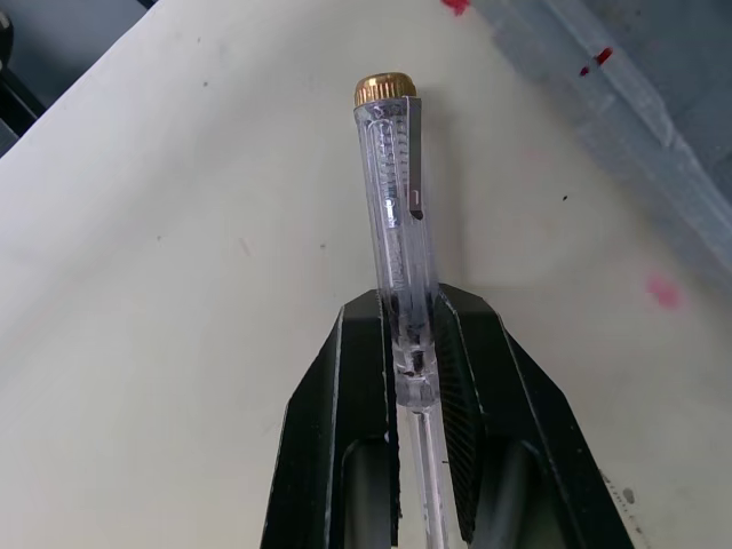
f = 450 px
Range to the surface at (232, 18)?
about 9.7 cm
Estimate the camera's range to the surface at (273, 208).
about 10.3 cm
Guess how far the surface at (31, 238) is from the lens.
about 10.8 cm
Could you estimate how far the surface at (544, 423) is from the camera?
about 6.1 cm
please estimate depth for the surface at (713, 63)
about 7.7 cm
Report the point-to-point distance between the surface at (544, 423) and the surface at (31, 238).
about 11.9 cm
